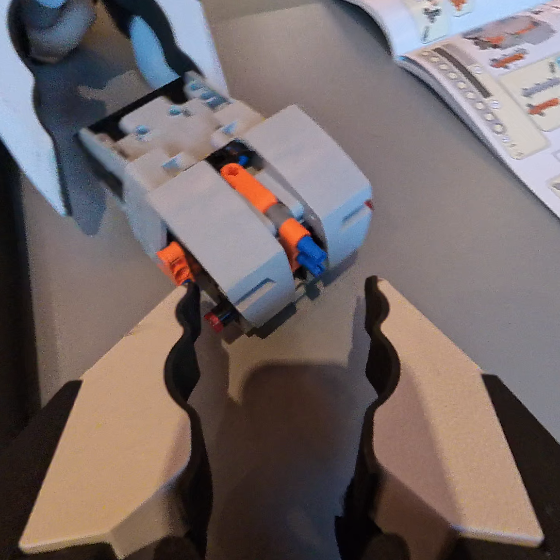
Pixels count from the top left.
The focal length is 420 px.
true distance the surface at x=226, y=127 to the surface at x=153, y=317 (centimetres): 8.6
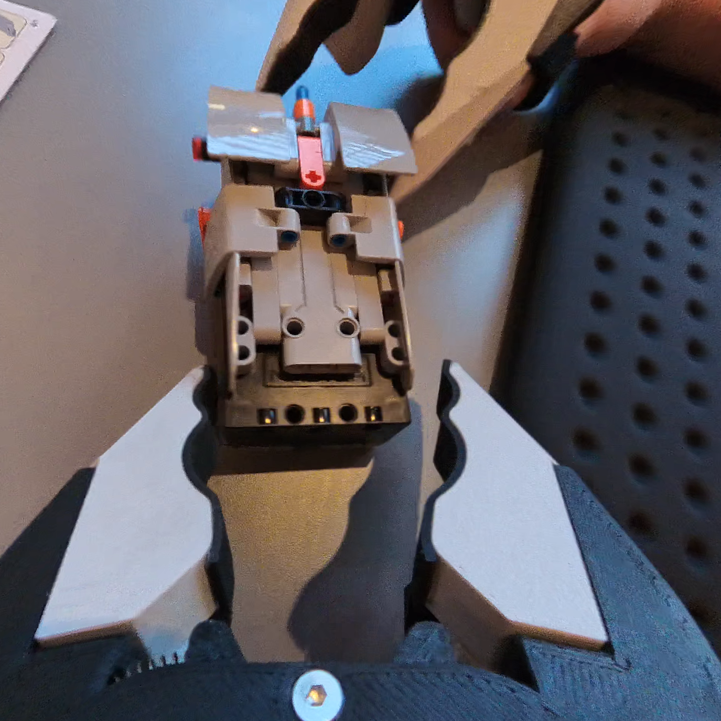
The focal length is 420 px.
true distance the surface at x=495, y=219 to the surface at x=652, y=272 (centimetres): 7.3
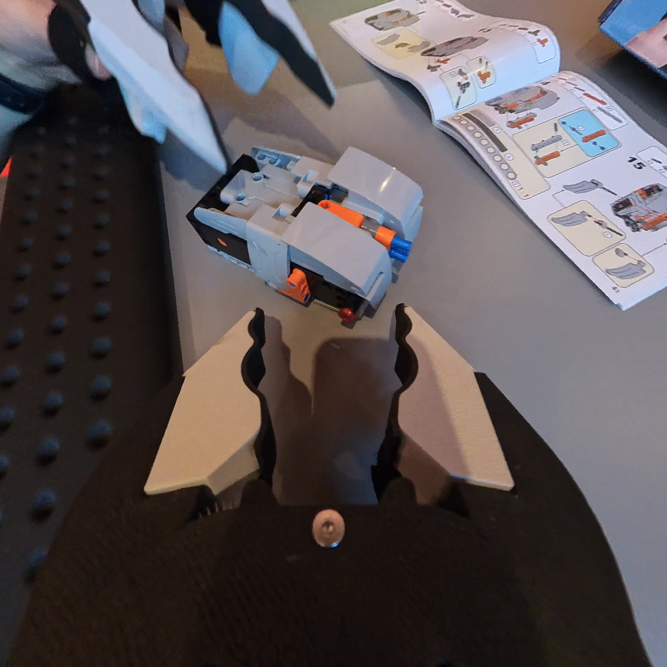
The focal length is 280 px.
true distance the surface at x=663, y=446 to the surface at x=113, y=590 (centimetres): 21.3
